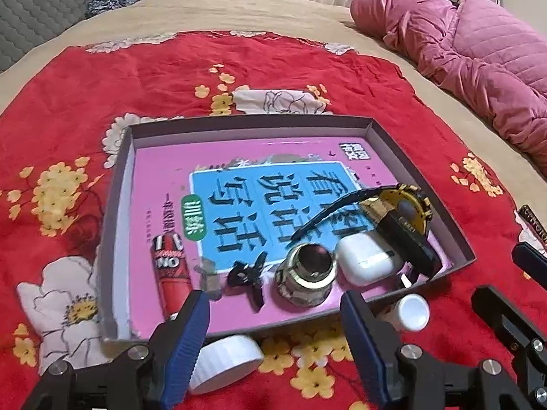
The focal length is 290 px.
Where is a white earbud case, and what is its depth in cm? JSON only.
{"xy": [362, 261], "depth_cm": 21.2}
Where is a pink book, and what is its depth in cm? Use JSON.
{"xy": [233, 184], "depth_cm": 27.3}
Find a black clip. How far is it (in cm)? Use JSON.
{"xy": [250, 278], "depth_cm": 19.8}
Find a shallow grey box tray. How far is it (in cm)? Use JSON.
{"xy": [123, 193], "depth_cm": 23.3}
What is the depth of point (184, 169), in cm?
27.6
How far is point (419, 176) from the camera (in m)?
0.288
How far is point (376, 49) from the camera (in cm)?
77.6
